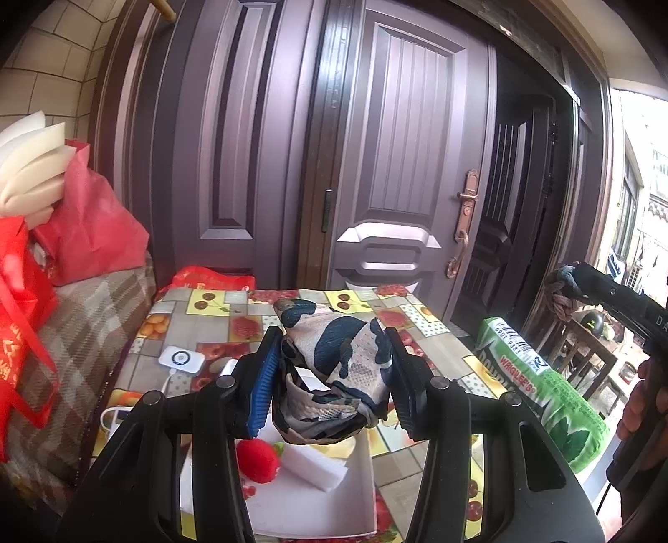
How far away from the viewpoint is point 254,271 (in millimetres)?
1002

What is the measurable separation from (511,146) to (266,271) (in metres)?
1.93

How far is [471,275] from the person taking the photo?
1922mm

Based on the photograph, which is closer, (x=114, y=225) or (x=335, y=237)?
(x=114, y=225)

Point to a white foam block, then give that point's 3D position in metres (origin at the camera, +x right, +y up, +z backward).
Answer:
(315, 468), at (-0.018, -0.253, -0.261)

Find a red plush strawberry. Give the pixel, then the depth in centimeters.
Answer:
[259, 460], 25.3 centimeters

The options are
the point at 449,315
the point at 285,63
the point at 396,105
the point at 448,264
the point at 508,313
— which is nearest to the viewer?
the point at 285,63

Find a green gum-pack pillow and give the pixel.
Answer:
[547, 397]

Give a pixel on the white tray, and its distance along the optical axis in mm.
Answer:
(368,472), 277 mm

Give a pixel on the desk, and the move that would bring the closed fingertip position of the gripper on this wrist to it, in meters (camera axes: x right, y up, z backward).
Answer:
[422, 322], offset (0.271, -0.110, -0.579)

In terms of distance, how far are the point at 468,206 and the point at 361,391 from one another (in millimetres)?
1233

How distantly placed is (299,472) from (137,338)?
0.46 m

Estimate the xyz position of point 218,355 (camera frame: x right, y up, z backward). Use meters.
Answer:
(-0.240, -0.178, -0.496)

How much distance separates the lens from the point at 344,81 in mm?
662

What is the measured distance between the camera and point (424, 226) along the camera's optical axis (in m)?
1.09

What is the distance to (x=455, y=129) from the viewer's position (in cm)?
92.1

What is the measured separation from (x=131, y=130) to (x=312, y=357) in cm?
88.1

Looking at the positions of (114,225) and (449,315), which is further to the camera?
(449,315)

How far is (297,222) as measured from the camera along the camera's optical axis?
0.90 meters

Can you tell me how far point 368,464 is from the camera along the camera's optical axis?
288mm

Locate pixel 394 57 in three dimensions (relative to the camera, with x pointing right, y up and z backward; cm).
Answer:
(26.1, 87.3, -74.4)

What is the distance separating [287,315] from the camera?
108mm
